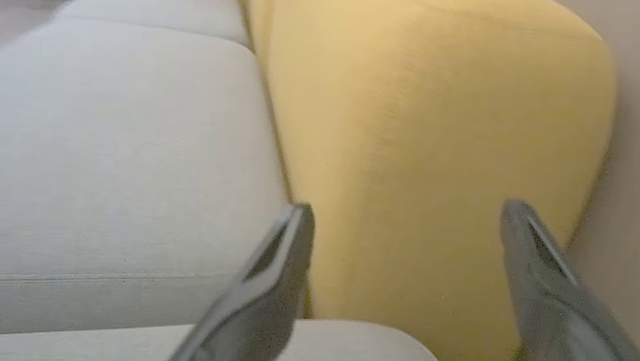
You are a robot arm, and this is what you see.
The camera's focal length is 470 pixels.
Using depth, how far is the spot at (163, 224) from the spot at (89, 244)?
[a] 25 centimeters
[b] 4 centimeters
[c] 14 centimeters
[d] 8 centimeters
[d]

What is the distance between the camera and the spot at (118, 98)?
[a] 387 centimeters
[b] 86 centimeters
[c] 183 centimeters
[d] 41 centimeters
[b]

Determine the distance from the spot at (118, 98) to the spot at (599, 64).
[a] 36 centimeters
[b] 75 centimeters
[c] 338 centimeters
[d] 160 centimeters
[b]

